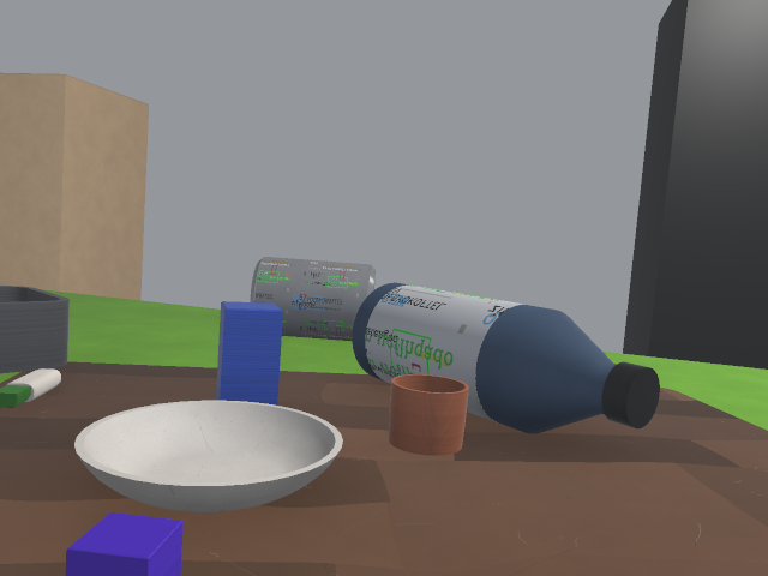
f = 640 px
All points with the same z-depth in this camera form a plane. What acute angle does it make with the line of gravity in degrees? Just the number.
5
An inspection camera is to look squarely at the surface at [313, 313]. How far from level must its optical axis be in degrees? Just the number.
15
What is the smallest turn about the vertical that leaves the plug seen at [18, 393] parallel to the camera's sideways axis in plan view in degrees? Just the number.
85
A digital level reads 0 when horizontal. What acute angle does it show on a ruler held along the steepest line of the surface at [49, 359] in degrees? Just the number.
90
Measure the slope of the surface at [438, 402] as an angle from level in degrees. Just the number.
89
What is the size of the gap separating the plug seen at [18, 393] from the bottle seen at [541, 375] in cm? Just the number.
17.9
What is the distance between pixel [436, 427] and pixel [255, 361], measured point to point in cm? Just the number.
9.4
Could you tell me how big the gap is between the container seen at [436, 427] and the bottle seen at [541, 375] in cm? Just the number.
1.5
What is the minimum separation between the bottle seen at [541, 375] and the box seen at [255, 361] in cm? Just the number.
8.6
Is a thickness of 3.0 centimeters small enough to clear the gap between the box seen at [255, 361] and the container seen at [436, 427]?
yes
